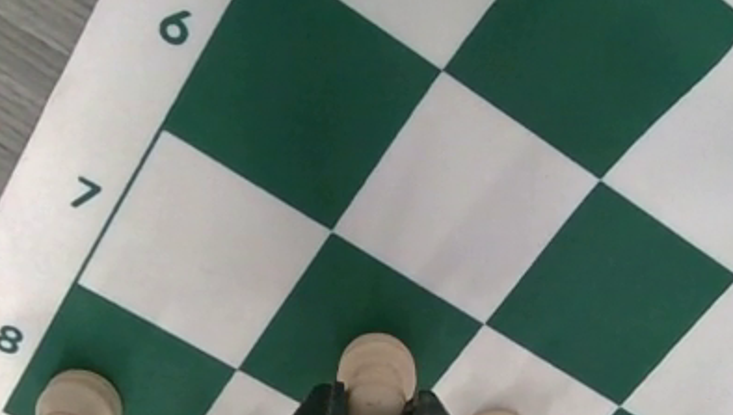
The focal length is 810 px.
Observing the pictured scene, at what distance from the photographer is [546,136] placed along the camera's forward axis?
151mm

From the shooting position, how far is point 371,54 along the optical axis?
0.15 m

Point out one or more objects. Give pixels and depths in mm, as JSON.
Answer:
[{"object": "pale pawn", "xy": [374, 374], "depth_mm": 147}]

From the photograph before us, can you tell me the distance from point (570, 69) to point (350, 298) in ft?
0.20

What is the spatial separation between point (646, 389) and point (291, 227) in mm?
84

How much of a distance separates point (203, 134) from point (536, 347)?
0.08 m

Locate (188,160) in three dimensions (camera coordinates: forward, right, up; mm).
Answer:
(154, -33, 8)

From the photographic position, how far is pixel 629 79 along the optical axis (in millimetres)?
148

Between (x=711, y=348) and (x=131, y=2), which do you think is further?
(x=711, y=348)

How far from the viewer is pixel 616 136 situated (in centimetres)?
15.1

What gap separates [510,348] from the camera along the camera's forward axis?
6.54 inches

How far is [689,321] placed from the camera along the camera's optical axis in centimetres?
16.4

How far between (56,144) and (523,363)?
0.335ft

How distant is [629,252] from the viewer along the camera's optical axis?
159 millimetres

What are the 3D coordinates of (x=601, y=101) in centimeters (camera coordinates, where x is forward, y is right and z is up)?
(14.9, 4.3, 1.9)

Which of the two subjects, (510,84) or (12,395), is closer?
(510,84)

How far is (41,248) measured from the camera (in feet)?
0.53
